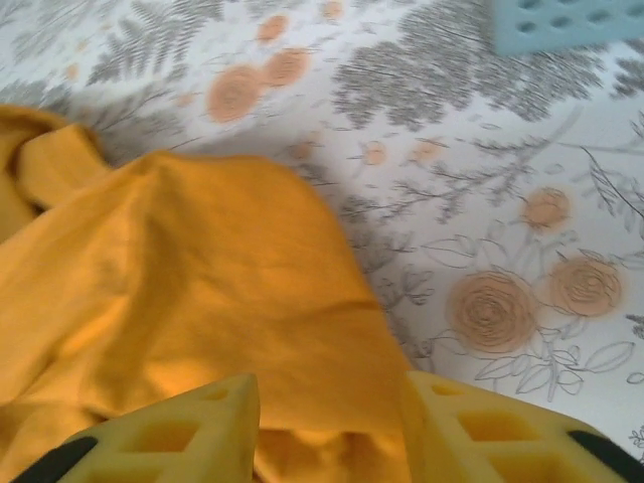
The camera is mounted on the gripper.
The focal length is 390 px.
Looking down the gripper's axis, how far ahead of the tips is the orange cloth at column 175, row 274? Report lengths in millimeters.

~77 mm

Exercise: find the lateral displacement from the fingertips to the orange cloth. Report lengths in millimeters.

left: 64 mm

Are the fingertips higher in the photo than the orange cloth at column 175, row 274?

no

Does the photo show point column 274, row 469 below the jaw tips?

yes

